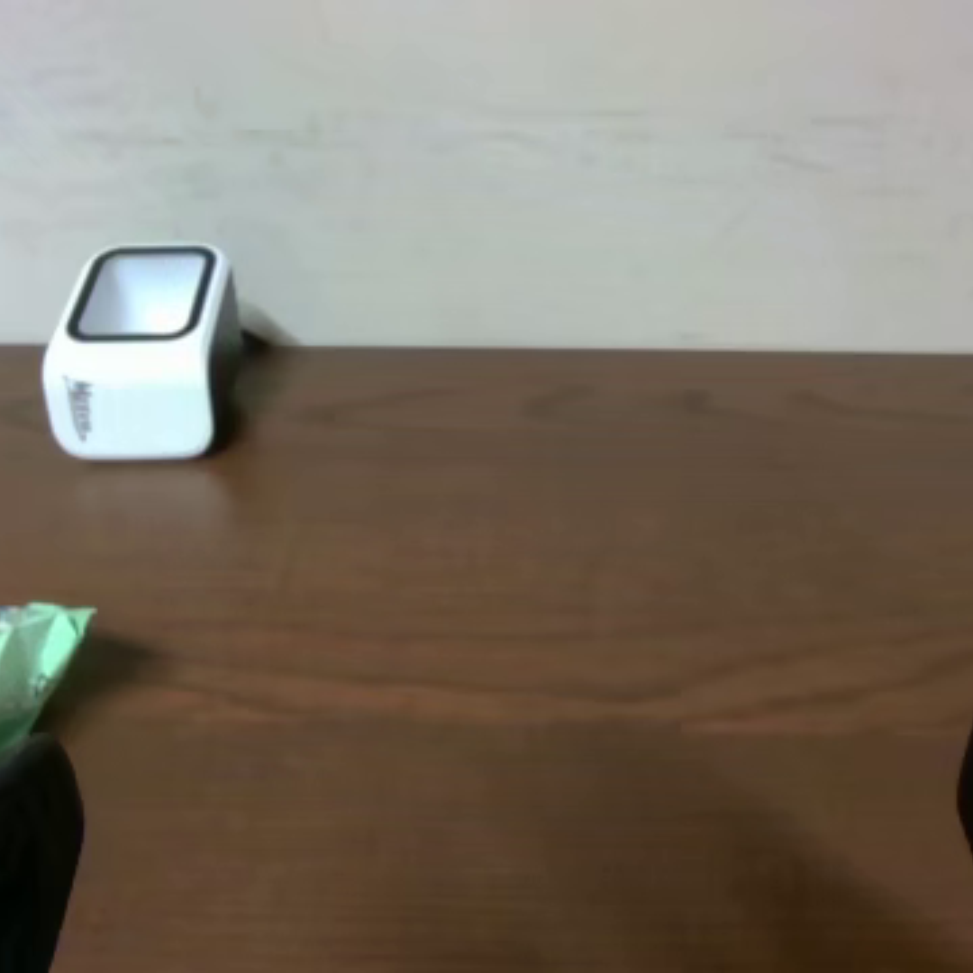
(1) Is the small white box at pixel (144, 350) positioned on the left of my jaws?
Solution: Yes.
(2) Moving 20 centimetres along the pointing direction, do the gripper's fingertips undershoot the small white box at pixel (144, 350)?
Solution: Yes.
